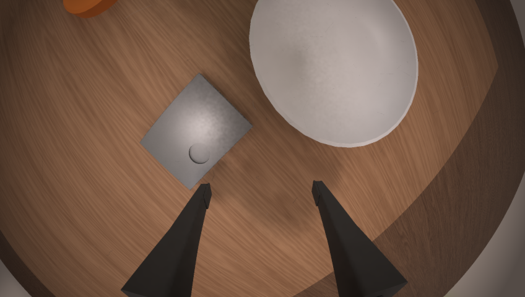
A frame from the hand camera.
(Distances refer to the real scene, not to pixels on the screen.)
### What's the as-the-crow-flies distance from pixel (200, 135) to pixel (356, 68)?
14.7 centimetres

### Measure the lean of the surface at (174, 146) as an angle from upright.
90°

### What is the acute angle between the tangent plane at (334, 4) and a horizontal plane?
26°

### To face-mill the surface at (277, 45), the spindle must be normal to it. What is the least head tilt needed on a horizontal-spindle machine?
57°

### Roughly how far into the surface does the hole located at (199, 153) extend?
0.3 centimetres

